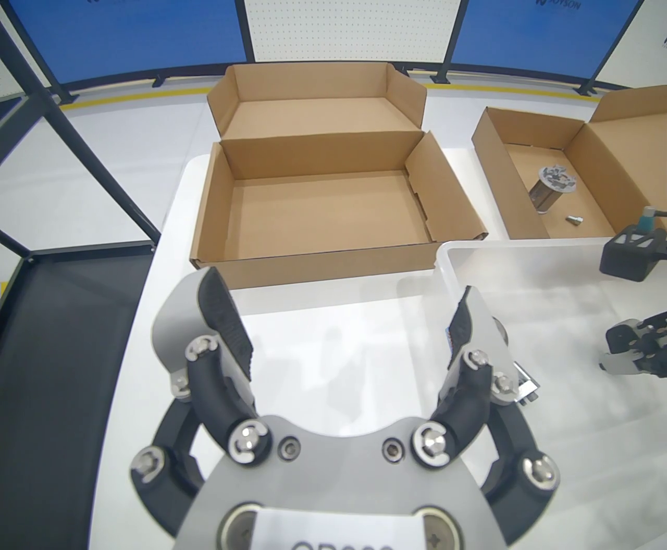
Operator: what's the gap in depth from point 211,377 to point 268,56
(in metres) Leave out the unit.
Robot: 1.352
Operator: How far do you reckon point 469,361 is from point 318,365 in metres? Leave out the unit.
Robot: 0.208
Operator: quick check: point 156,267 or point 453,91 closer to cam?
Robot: point 156,267
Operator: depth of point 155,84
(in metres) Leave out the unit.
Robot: 1.488
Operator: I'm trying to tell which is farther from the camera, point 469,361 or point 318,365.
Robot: point 318,365
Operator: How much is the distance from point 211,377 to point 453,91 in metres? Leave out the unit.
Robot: 2.254
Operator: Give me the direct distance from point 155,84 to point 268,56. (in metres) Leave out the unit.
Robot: 0.750
